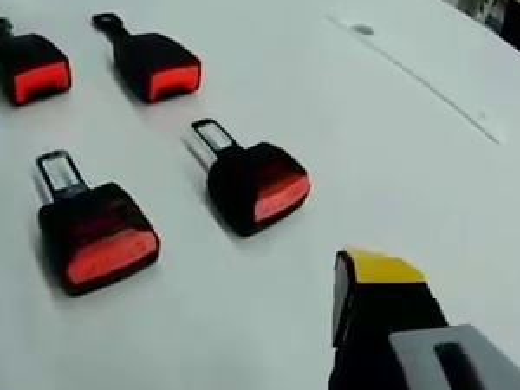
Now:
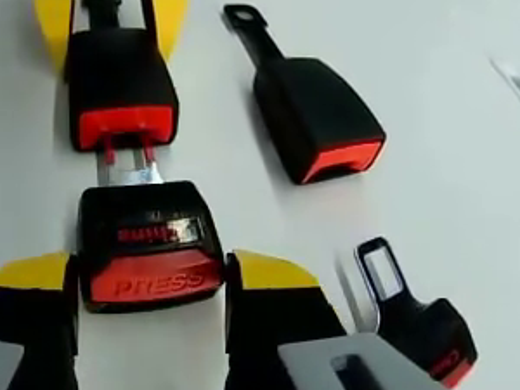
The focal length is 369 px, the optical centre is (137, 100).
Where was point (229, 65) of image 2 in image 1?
[98, 51]
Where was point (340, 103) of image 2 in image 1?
[168, 51]
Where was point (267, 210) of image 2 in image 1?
[130, 120]
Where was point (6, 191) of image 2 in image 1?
out of view
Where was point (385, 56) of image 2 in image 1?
[221, 29]
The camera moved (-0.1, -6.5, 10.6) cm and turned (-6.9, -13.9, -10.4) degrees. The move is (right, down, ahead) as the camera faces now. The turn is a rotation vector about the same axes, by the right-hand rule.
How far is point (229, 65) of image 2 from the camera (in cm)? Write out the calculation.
Same point in image 1: (98, 51)
Lens distortion: small
Without the rotation = (98, 51) rotated by (6.9, 13.9, 10.4) degrees = (202, 6)
Shift in y = 6 − 65 = -59 px
Pixels from centre = 6 − 100 = -94 px
Depth = (focal length × move down − pixels from centre × move ahead) / shift = (369 × (-6.5) − (-94) × 10.6) / (-59) = (-2398.5 − (-996.4)) / (-59) = -1402.1 / (-59) = 23.8 cm
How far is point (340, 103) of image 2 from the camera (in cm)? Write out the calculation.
Same point in image 1: (168, 51)
Lens distortion: too large to triangulate
Depth by eye ≈ 16.8 cm
